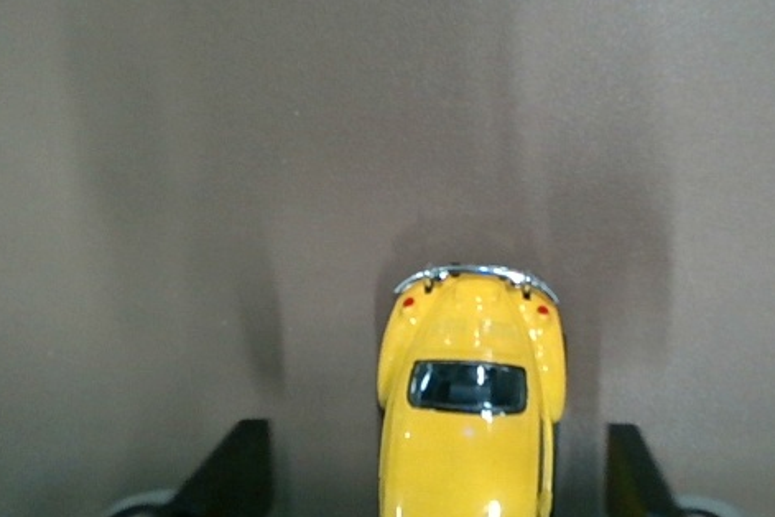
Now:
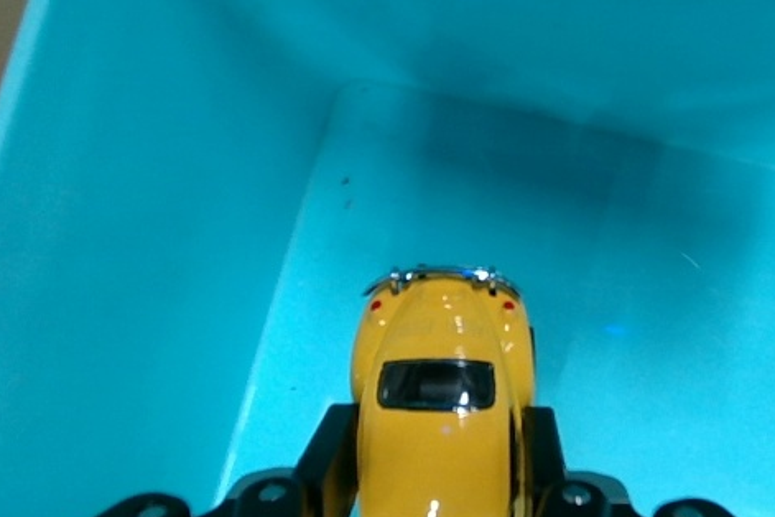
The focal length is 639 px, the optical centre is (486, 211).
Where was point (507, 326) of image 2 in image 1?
moved
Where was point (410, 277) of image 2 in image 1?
moved
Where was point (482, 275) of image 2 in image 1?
moved
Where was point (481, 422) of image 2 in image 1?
moved
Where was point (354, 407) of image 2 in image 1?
on the gripper
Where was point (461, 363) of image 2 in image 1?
moved
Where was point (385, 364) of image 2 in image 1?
moved
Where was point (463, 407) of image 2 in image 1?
moved
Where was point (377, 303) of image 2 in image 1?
moved
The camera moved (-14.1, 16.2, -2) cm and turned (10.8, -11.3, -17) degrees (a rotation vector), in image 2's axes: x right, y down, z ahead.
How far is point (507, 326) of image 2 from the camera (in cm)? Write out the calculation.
Match in image 1: it moved, so can't triangulate
Estimated depth ≈ 15.6 cm
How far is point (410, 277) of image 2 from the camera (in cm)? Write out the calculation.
Match in image 1: it moved, so can't triangulate
Estimated depth ≈ 16.0 cm
